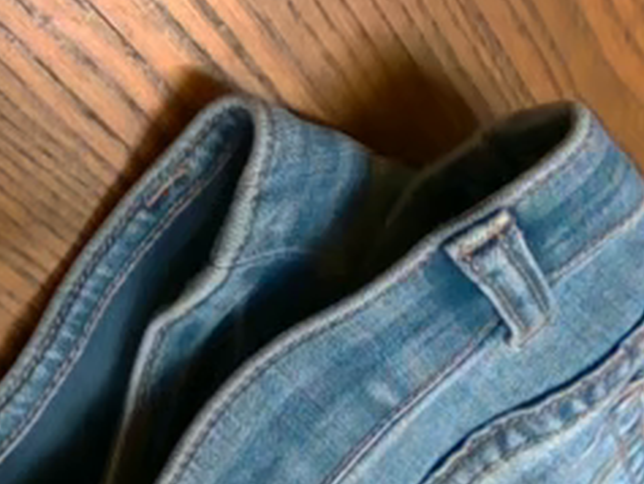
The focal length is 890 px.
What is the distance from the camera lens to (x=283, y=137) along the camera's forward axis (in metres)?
0.168

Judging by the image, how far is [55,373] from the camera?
165 millimetres

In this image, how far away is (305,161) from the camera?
0.564ft

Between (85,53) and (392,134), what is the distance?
0.236 feet

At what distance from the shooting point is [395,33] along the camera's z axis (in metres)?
0.186

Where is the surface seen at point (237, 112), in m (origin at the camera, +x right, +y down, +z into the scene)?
(-0.016, -0.024, 0.165)

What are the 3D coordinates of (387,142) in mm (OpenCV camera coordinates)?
(13, -21, 195)

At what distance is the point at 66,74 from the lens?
0.492ft

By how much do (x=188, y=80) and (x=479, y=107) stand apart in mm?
74

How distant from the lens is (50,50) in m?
0.147

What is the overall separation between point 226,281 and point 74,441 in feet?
0.146

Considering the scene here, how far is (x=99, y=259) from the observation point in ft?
0.536

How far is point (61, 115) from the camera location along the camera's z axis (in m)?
0.152

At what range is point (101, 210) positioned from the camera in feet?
0.536

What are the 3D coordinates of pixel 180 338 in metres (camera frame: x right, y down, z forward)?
(-0.028, 0.019, 0.172)

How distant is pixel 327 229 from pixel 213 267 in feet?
0.083

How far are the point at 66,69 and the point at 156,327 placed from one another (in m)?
0.051
